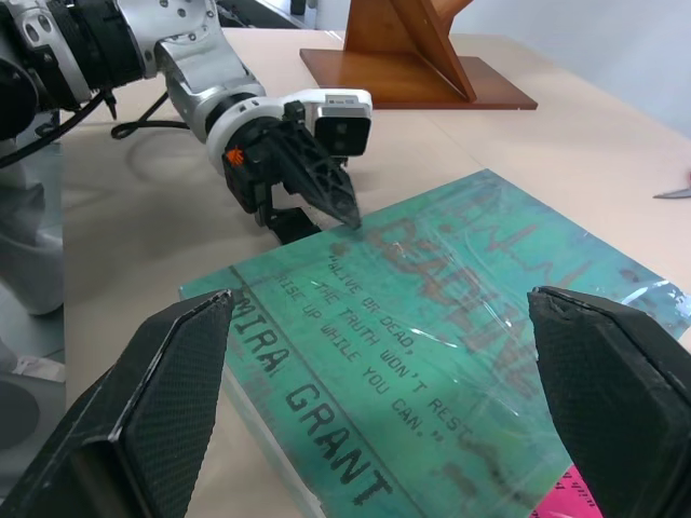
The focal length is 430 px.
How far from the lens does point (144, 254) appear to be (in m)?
0.274

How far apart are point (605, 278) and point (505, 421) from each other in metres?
0.128

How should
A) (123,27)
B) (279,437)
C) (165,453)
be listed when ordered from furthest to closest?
(123,27), (279,437), (165,453)

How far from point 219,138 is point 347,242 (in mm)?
100

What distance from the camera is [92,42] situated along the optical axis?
0.798 ft

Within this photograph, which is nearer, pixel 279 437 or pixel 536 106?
pixel 279 437

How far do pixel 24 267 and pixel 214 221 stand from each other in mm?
793

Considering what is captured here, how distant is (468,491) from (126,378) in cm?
14.1

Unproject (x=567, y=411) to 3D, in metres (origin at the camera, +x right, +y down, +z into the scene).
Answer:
(0.045, 0.030, 0.082)

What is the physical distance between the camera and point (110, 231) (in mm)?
285

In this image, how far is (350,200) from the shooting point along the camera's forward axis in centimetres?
24.2

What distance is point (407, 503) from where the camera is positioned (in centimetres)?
15.2

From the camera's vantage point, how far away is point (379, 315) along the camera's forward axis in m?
0.211

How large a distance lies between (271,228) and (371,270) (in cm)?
9.4

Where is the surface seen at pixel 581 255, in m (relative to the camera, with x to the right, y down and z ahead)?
(0.154, -0.003, 0.266)

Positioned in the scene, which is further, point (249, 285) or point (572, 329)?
point (249, 285)

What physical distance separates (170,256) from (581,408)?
0.254 m

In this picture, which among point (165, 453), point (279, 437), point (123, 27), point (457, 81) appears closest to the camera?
point (165, 453)

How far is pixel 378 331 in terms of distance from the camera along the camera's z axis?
20.5cm

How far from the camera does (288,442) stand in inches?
6.34

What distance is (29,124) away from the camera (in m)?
0.240

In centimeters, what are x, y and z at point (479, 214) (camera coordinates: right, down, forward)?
(9.5, -3.1, 28.5)

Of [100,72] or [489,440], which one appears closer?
[489,440]
